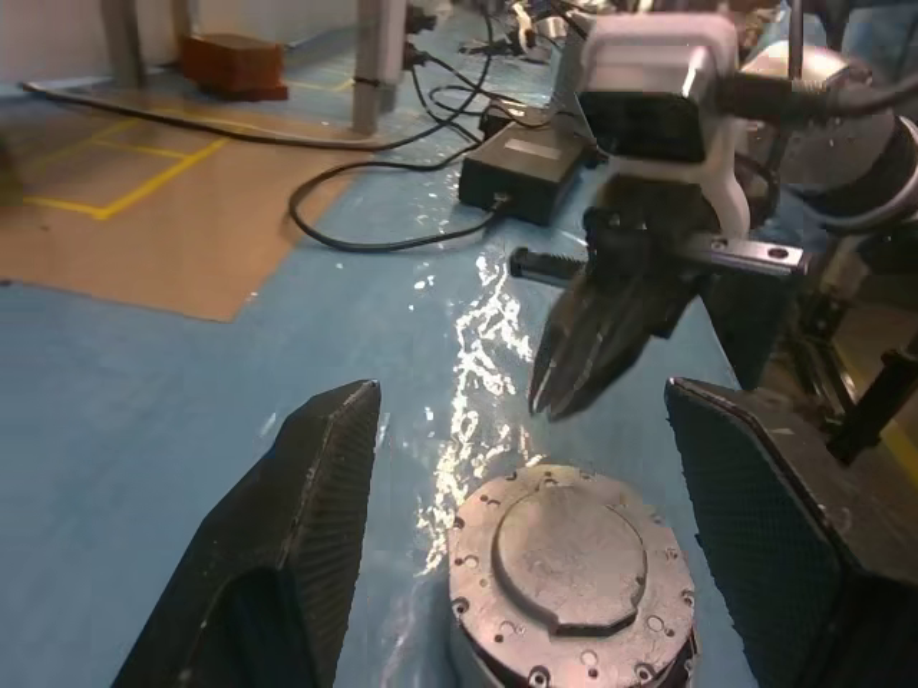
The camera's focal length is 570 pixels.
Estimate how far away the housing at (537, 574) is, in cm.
20.7
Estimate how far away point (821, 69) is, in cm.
24.3
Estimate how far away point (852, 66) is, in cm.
24.7
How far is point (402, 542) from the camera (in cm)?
25.6
